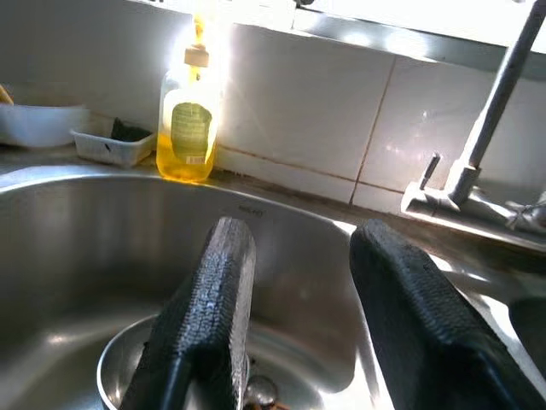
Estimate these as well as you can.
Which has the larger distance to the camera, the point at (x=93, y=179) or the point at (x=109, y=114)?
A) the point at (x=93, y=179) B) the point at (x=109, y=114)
B
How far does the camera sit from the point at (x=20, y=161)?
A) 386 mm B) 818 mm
A
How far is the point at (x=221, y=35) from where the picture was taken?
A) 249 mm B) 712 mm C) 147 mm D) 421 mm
D
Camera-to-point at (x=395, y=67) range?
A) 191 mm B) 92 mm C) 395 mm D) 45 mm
C
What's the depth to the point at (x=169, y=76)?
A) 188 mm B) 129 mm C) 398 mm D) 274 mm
C
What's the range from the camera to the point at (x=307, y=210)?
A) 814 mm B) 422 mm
B
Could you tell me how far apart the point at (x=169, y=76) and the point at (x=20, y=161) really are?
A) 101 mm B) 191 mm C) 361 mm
B
